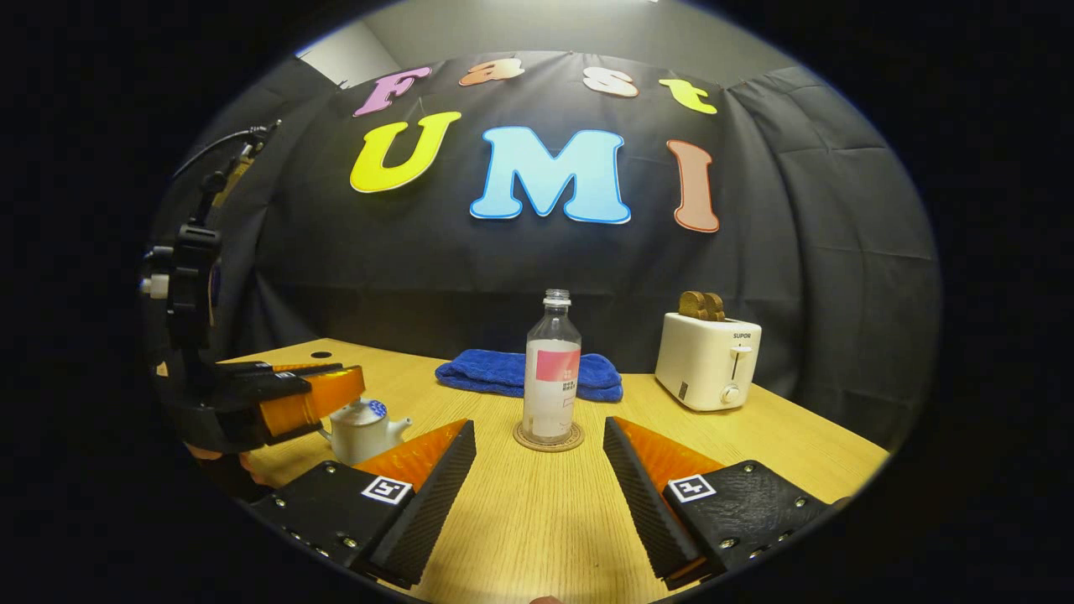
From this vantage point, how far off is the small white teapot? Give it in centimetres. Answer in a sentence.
It's 16.4 centimeters away.
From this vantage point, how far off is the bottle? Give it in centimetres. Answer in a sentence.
It's 24.8 centimeters away.
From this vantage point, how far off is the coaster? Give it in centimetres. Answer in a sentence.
It's 26.1 centimeters away.
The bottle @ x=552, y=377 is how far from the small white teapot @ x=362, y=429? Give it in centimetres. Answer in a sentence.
They're about 18.5 centimeters apart.
